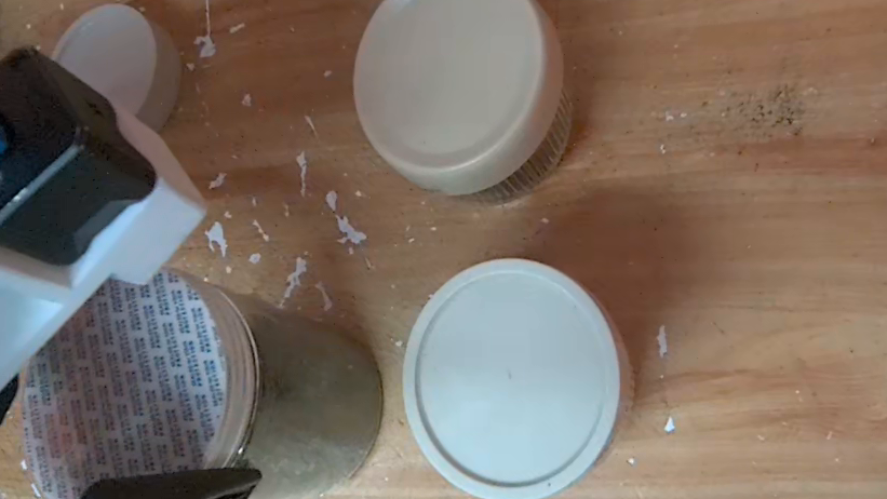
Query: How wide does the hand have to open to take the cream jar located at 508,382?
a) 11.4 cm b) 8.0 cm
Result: b
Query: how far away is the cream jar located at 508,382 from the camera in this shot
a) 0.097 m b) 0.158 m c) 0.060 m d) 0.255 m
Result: d
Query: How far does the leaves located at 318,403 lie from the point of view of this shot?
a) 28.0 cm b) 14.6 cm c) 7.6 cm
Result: a
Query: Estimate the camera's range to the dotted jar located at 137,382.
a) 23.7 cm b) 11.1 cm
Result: a
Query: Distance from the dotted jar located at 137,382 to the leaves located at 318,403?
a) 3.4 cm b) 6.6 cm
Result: b
